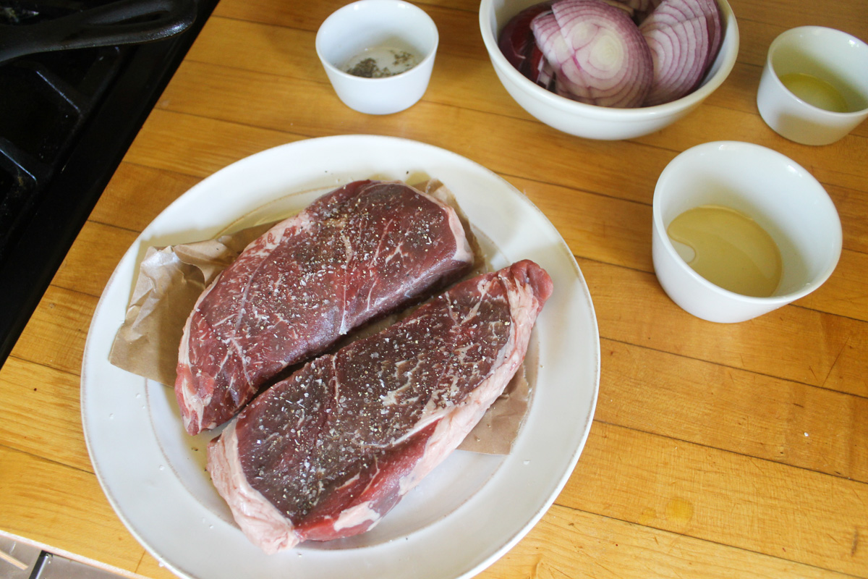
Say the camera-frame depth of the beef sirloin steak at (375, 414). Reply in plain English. It's about 312 millimetres away.
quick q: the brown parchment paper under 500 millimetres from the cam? yes
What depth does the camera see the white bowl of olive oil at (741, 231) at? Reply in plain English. I'd estimate 362 millimetres.
